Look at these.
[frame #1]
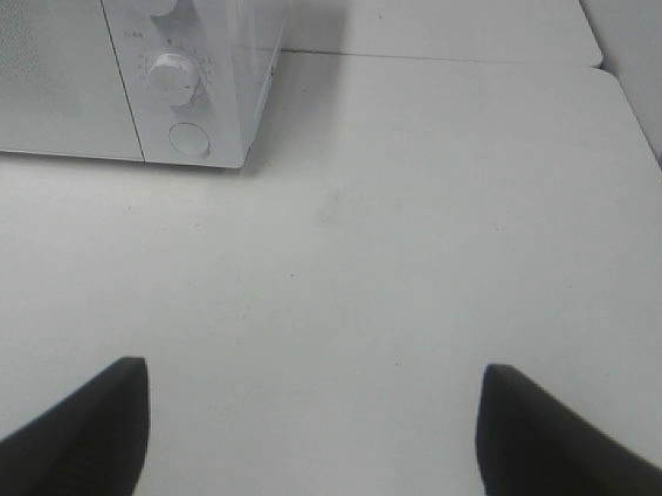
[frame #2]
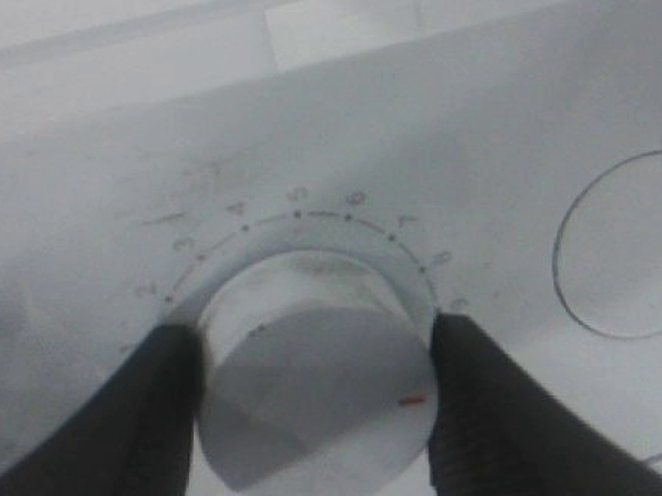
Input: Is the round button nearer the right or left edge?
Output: right
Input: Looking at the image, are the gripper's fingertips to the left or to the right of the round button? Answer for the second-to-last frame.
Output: right
